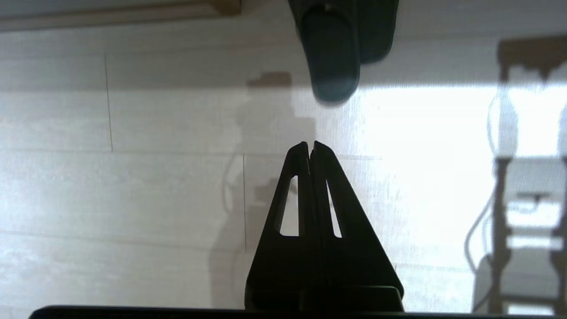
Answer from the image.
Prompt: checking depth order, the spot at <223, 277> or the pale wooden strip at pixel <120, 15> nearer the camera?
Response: The pale wooden strip at pixel <120, 15>

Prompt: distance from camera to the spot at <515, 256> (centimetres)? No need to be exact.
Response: ~48 cm

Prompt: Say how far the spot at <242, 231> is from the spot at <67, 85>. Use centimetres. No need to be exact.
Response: ~49 cm

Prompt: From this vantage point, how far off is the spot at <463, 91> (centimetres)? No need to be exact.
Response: ~47 cm

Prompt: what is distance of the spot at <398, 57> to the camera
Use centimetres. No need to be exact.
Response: ~48 cm

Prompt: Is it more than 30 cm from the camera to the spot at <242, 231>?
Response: Yes

